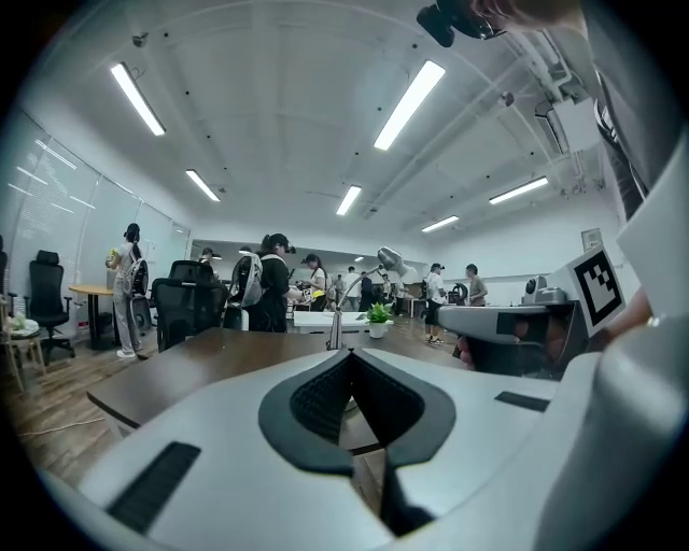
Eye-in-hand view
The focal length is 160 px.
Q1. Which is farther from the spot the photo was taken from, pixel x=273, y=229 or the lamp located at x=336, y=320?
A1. pixel x=273, y=229

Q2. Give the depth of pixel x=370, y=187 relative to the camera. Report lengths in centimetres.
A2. 365.6cm.

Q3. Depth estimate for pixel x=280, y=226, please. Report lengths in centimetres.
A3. 432.2cm or so.

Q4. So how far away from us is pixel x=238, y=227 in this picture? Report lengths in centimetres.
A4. Roughly 393.6cm from the viewpoint.

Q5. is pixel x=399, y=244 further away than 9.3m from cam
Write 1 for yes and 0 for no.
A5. 0

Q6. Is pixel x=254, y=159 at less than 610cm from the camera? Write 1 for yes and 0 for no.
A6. 1

